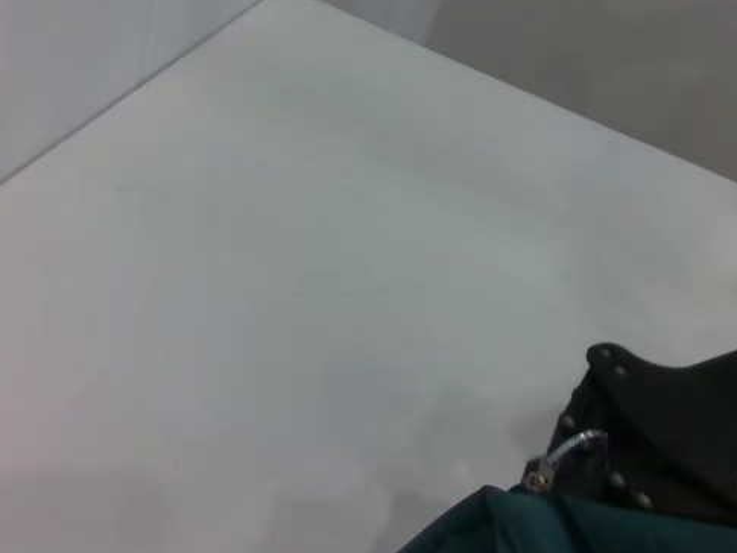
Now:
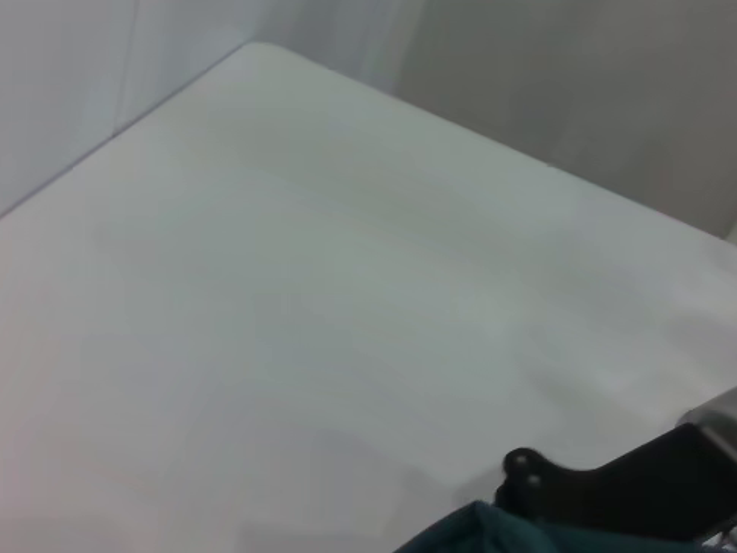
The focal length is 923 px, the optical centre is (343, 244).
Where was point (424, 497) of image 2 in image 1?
[457, 450]
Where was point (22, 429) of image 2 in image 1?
[47, 376]
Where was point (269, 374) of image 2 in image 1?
[298, 325]
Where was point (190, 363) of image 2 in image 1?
[218, 313]
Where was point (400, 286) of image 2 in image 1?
[432, 238]
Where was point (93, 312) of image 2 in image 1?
[119, 260]
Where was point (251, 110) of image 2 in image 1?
[279, 59]
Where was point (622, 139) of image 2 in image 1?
[659, 97]
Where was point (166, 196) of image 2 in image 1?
[192, 145]
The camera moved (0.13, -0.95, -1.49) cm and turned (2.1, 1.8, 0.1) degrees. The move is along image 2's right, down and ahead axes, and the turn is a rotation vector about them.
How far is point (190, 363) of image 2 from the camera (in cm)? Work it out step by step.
Same point in image 1: (218, 313)
Lens distortion: small
With the camera's turn undone = (218, 313) rotated by (-2.1, -1.8, -0.1) degrees = (188, 348)
Disparity in y = 348 - 363 = -15 px
Pixels from centre = 348 - 244 = 104 px
Depth = (focal length * move down - pixels from centre * move ahead) / disparity = (923 * (-0.95) - 104 * (-1.49)) / (-15) = (-876.85 - (-154.96)) / (-15) = -721.89 / (-15) = 48.1 cm
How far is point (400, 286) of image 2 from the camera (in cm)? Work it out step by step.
Same point in image 1: (432, 238)
Lens distortion: small
With the camera's turn undone = (432, 238) rotated by (-2.1, -1.8, -0.1) degrees = (403, 272)
Disparity in y = 272 - 286 = -14 px
Pixels from centre = 272 - 244 = 28 px
Depth = (focal length * move down - pixels from centre * move ahead) / disparity = (923 * (-0.95) - 28 * (-1.49)) / (-14) = (-876.85 - (-41.72)) / (-14) = -835.13 / (-14) = 59.7 cm
